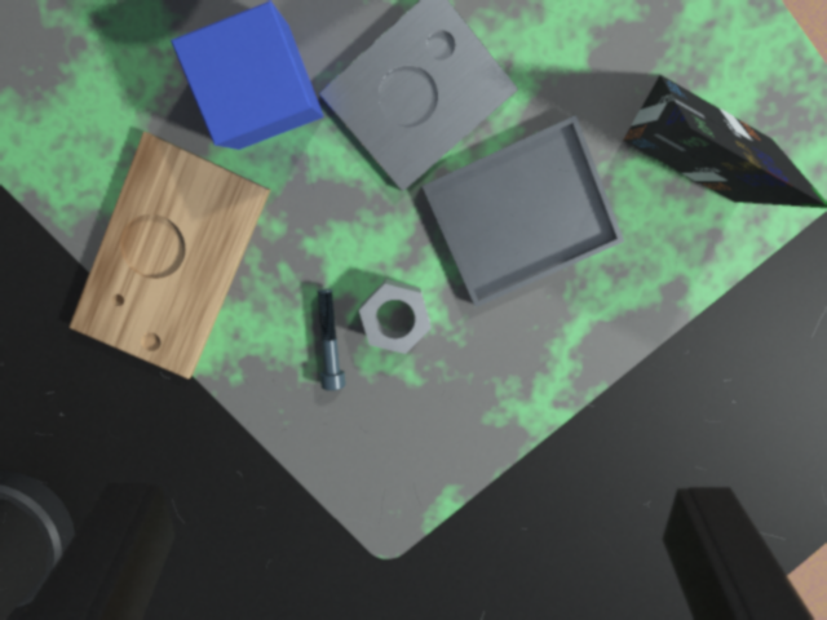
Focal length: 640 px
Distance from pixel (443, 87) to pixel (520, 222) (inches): 4
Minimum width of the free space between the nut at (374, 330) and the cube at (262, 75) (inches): 4
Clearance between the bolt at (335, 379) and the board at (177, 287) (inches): 2
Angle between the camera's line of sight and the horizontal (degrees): 79
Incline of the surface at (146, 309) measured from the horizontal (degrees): 0
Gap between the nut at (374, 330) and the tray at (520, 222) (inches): 1
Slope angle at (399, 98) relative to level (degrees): 0
